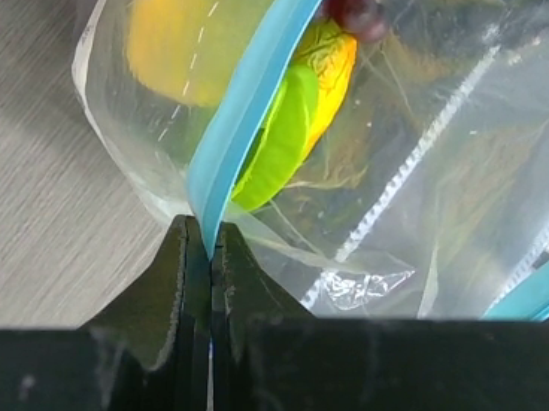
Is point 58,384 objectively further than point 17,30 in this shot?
No

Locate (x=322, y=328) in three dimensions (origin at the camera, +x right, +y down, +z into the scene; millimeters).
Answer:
(3, 7, 36)

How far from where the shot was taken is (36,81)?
30.2 centimetres

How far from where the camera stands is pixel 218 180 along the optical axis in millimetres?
89

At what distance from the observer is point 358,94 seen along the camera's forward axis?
0.815ft

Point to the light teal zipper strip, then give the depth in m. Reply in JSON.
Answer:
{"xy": [257, 79], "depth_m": 0.090}

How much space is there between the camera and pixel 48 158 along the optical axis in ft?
1.069

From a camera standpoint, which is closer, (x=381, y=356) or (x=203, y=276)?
(x=381, y=356)

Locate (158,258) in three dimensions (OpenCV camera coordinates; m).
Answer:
(-0.023, 0.010, 0.115)

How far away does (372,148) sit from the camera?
24.7 centimetres

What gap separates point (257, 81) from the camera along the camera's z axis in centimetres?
9.0

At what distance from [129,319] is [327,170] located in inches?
6.61

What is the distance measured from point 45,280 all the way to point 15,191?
66mm

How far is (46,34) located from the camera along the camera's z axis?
0.968 feet

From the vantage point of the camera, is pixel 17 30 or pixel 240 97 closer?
pixel 240 97

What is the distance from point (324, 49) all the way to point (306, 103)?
0.071ft

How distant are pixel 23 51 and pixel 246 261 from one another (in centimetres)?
23.6

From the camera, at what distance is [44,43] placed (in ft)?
0.971
